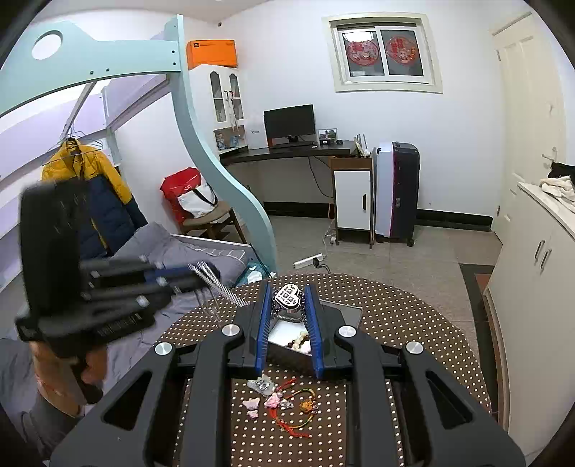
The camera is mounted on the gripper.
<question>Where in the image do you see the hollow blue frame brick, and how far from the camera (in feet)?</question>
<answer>I can't tell, because I don't see any hollow blue frame brick.</answer>
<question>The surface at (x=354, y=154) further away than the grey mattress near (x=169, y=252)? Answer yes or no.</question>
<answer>Yes</answer>
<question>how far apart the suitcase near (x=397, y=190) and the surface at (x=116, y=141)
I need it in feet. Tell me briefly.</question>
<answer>Just about 6.6 ft.</answer>
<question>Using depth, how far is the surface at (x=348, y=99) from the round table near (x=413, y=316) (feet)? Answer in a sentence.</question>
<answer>The distance is about 6.4 ft.</answer>
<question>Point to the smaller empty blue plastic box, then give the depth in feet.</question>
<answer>I can't answer that: there isn't a smaller empty blue plastic box in the photo.</answer>
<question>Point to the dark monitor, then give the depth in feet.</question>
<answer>(x=289, y=122), 6.2 ft</answer>
